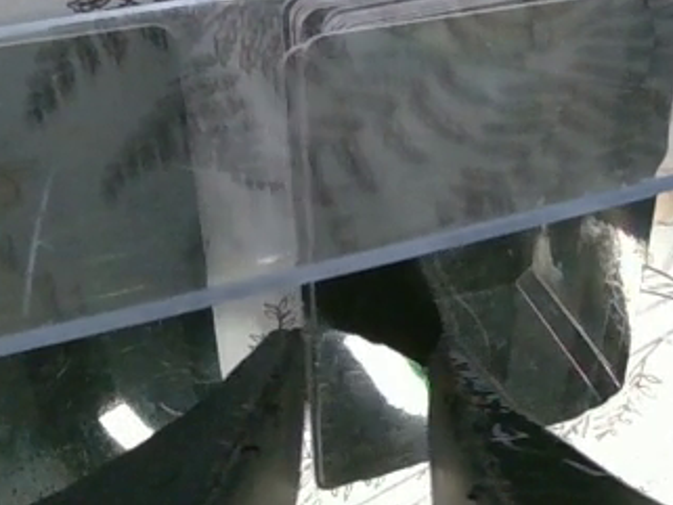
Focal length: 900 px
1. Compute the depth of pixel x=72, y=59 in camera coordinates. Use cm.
11.5 cm
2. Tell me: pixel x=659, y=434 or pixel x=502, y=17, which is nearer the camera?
pixel x=502, y=17
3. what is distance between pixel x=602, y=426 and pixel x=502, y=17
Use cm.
12.3 cm
